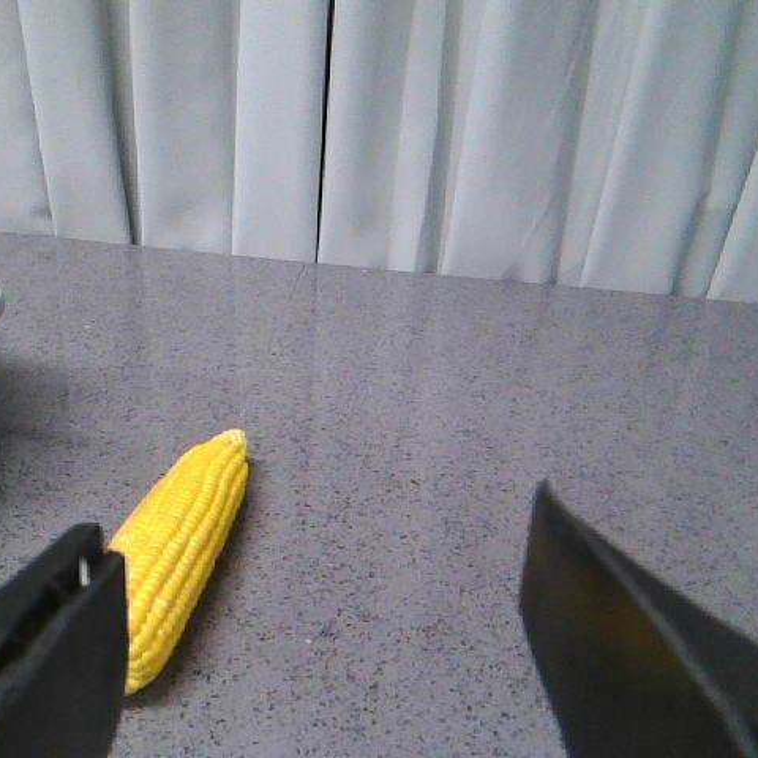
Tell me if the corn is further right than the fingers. No
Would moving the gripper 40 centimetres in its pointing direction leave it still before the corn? No
